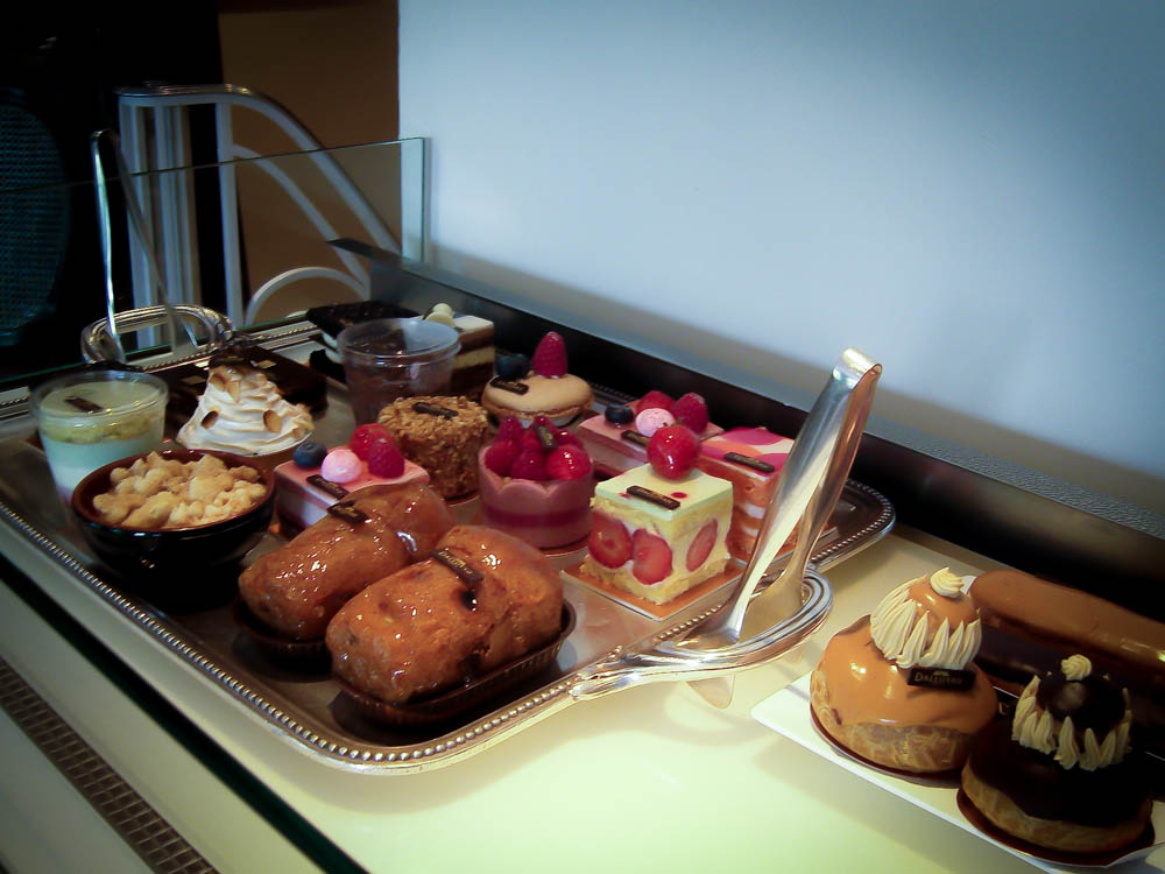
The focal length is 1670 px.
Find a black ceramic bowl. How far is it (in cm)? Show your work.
Position in the image: (173, 541)
Endpoints: (82, 529), (263, 529)
Size in the image = 263 - 82 = 181 px
Real size ≈ 8.4 cm
Distance = focal length * real size / size in the image = 1670 * 8.4 / 181 = 77.5 cm
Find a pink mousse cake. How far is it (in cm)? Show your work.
Position in the image: (323, 492)
Endpoints: (275, 498), (428, 472)
Size in the image = sqrt((428 - 275)^2 + (498 - 472)^2) = 155 px
Real size ≈ 7.9 cm
Distance = focal length * real size / size in the image = 1670 * 7.9 / 155 = 85.1 cm
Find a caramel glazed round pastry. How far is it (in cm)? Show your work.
Position in the image: (884, 675)
Endpoints: (870, 761), (952, 575)
Size in the image = sqrt((952 - 870)^2 + (761 - 575)^2) = 203 px
Real size ≈ 8.3 cm
Distance = focal length * real size / size in the image = 1670 * 8.3 / 203 = 68.3 cm
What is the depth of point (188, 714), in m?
0.719
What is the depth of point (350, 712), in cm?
71.0
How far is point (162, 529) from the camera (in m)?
0.766
